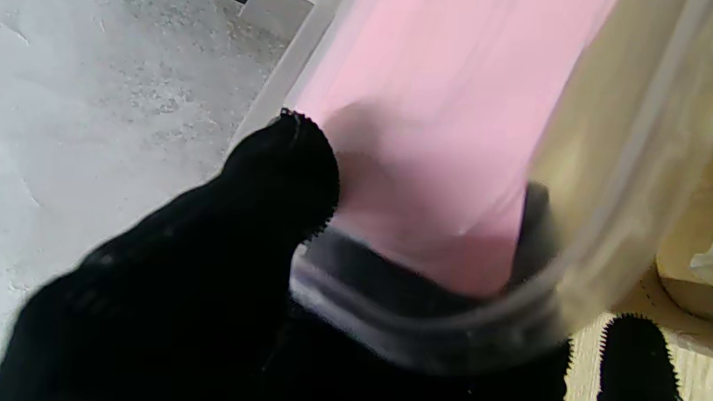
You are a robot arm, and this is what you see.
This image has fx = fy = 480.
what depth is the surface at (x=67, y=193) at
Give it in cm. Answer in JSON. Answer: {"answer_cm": 33.7}
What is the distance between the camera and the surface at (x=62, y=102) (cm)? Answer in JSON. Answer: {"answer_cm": 34.3}
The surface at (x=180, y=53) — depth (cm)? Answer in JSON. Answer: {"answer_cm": 38.0}
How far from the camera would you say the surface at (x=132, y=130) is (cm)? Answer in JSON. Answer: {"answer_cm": 35.9}
